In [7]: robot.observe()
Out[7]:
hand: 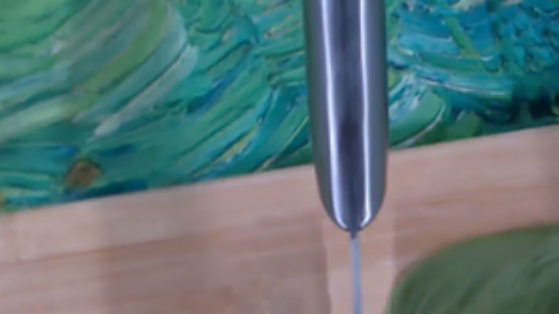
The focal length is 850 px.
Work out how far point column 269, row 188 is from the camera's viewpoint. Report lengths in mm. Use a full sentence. Measured from the camera, point column 269, row 188 is 237 mm away.
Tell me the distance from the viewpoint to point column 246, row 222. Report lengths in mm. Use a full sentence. Relative to the camera, point column 246, row 222 sits at a depth of 238 mm.
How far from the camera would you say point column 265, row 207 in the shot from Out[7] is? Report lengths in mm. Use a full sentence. The camera sees point column 265, row 207 in the shot from Out[7] at a depth of 237 mm.
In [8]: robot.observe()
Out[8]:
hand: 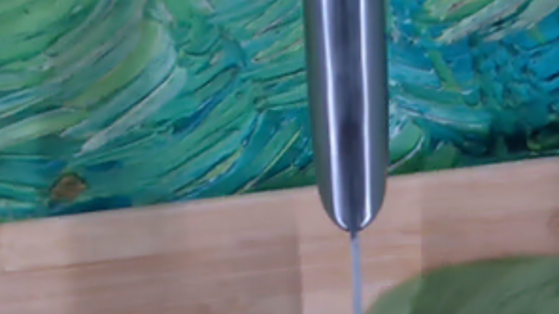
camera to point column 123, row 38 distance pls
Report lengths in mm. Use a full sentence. The estimated depth of point column 123, row 38 from the camera is 268 mm.
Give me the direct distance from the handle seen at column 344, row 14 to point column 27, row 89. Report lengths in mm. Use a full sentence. distance from the handle seen at column 344, row 14 to point column 27, row 89 is roughly 173 mm
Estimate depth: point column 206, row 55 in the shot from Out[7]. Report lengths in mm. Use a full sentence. The image puts point column 206, row 55 in the shot from Out[7] at a depth of 255 mm.
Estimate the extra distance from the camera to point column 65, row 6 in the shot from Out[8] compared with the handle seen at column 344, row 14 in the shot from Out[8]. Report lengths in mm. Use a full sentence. Depth-wise, point column 65, row 6 in the shot from Out[8] exceeds the handle seen at column 344, row 14 in the shot from Out[8] by 134 mm.
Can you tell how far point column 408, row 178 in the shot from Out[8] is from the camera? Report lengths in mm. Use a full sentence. Point column 408, row 178 in the shot from Out[8] is at a depth of 239 mm.
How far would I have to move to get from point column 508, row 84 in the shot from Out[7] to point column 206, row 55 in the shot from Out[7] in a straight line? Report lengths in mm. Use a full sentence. In the real scene, point column 508, row 84 in the shot from Out[7] and point column 206, row 55 in the shot from Out[7] are separated by 109 mm, point to point.
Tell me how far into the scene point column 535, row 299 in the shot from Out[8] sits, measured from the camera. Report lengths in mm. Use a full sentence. The camera is separated from point column 535, row 299 in the shot from Out[8] by 224 mm.
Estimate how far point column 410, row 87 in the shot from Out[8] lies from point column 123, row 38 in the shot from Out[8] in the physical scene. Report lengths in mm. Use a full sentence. Going straight from point column 123, row 38 in the shot from Out[8] to point column 410, row 87 in the shot from Out[8] covers 111 mm.
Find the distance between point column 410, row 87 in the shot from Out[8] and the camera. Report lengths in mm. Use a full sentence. The image puts point column 410, row 87 in the shot from Out[8] at a depth of 249 mm.
